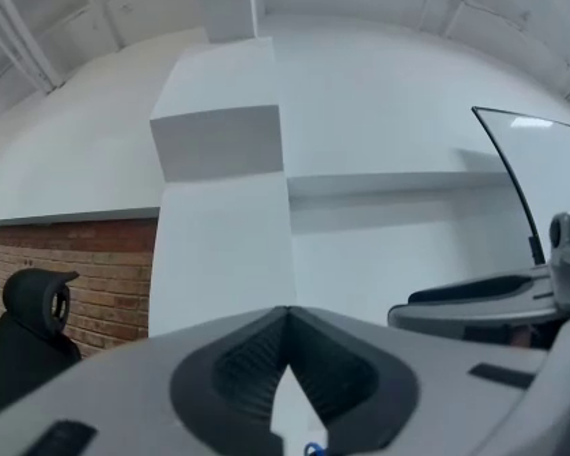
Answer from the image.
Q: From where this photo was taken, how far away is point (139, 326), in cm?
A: 66.6cm.
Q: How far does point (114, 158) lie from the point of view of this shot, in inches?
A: 29.4in.
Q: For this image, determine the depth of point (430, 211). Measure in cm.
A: 77.5cm.
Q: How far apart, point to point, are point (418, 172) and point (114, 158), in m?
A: 1.287m.
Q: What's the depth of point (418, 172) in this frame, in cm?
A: 66.1cm.
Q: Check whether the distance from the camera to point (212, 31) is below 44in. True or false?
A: True.
